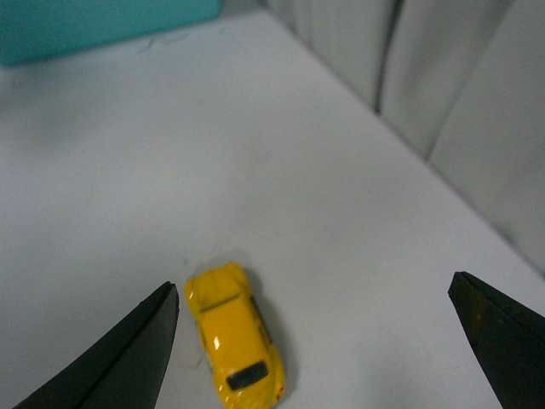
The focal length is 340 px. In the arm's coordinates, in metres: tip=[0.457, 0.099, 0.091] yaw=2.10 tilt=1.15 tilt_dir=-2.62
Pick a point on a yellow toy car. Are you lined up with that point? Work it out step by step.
Yellow toy car: at (243, 357)
Going straight down, the gripper lands at: (279, 375)
Gap right in the picture: about -0.023 m
Gap up in the picture: about 0.008 m
Picture right, in the arm's axes = (cos(yaw), sin(yaw)) = (cos(2.10), sin(2.10)) = (-0.505, 0.863)
Picture up, in the arm's axes = (-sin(yaw), cos(yaw)) = (-0.863, -0.505)
Move = gap right * picture right + gap up * picture up = -0.023 * (-0.505, 0.863) + 0.008 * (-0.863, -0.505) = (0.005, -0.024) m
Target = tip + move = (0.457, 0.099) + (0.005, -0.024) = (0.462, 0.075) m
Length of the move = sqrt(0.005^2 + (-0.024)^2) = 0.025 m
Lined up (within 0.02 m)? 0.025 >= 0.02, so no
